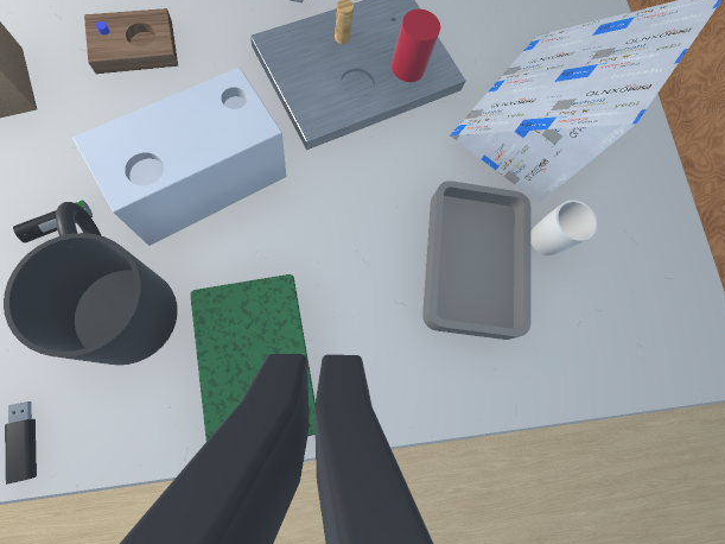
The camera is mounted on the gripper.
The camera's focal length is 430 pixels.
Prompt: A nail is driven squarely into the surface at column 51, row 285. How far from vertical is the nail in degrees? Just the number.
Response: 90

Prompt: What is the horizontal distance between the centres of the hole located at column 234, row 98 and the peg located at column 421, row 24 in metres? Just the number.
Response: 0.165

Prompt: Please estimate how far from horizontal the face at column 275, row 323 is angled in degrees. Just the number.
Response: 0

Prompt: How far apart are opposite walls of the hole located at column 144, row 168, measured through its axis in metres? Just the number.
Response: 0.024

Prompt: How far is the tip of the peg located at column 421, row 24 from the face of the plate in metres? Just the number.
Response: 0.049

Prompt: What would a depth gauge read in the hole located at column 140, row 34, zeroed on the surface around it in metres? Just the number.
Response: 0.010

